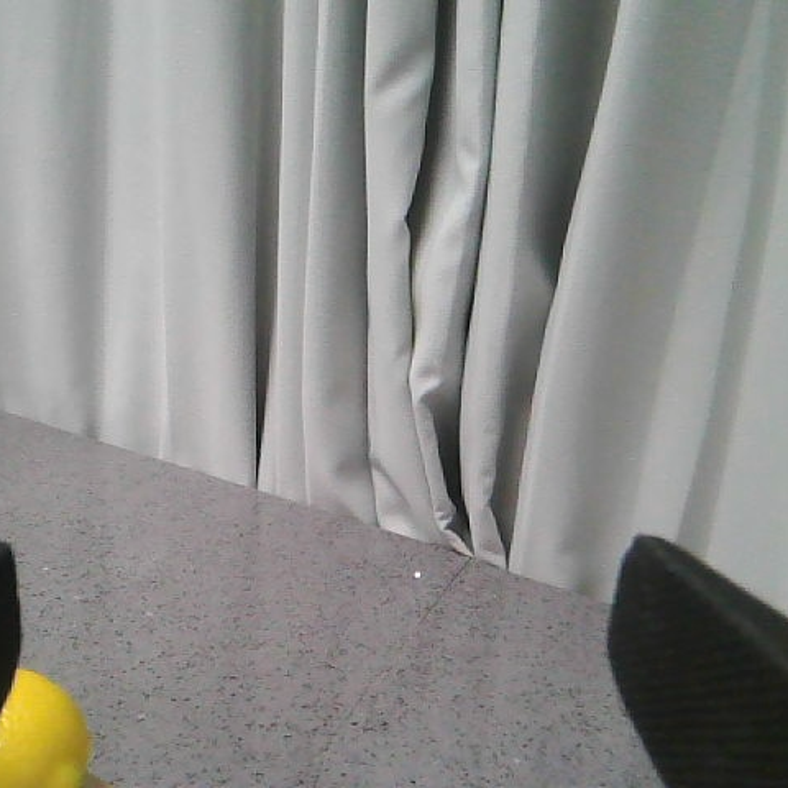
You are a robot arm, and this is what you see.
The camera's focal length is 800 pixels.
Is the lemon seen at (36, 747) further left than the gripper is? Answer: yep
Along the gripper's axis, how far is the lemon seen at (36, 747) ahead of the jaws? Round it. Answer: About 6 inches.
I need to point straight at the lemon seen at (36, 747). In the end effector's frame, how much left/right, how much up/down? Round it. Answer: Left 4 inches; down 7 inches.
